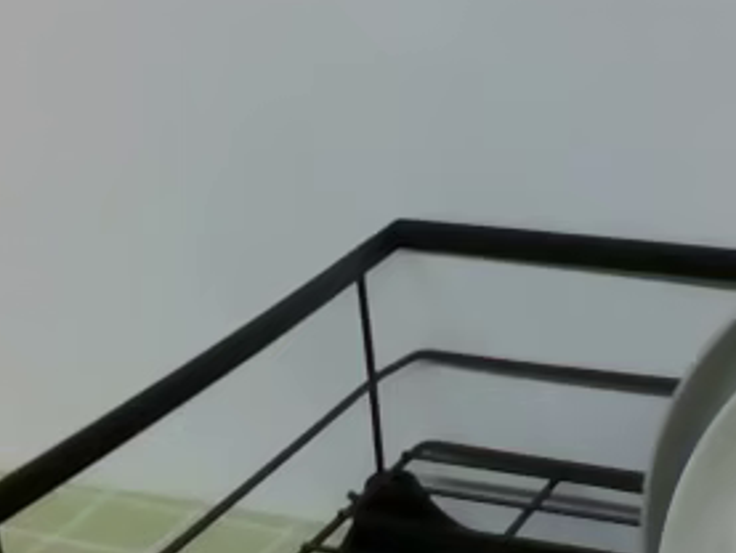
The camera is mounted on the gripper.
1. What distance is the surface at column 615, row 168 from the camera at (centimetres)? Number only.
60.0
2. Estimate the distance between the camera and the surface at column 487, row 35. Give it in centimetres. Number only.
60.0
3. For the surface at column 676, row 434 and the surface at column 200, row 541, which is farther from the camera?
surface at column 200, row 541
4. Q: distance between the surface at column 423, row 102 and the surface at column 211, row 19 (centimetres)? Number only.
9.1
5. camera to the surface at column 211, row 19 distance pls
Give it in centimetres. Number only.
64.2
